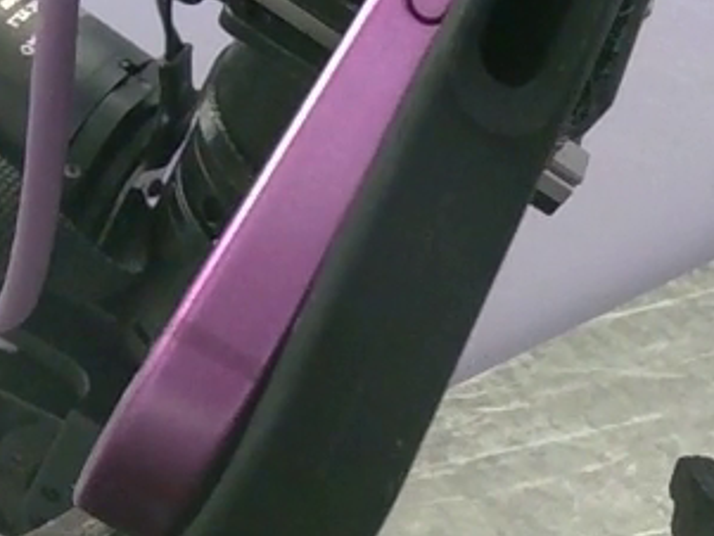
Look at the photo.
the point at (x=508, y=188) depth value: 7.4 cm
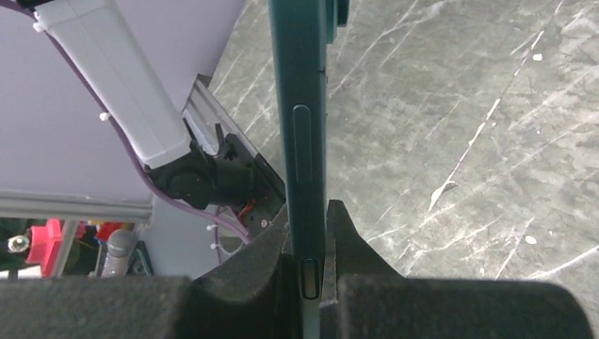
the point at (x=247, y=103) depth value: 63.3 cm
